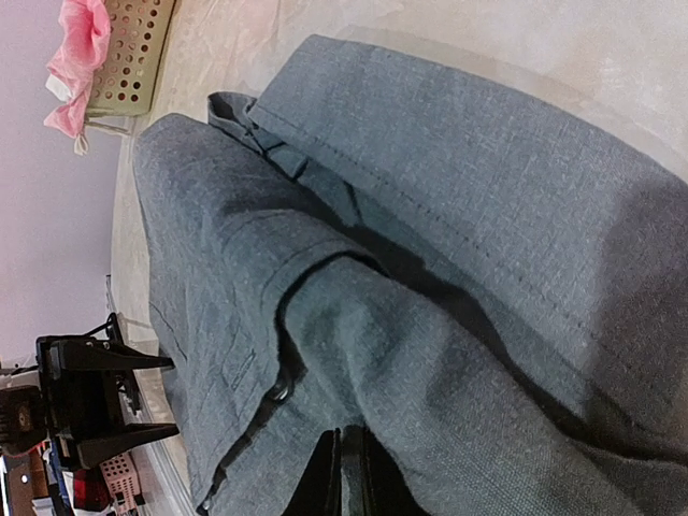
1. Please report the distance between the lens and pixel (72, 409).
191 mm
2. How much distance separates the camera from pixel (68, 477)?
540 mm
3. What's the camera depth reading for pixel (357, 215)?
110 mm
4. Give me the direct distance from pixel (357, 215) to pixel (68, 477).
897 mm
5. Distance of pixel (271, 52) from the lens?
164 mm
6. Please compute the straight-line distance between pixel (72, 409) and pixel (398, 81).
275 mm
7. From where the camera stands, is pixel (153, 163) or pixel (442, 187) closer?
Pixel (442, 187)
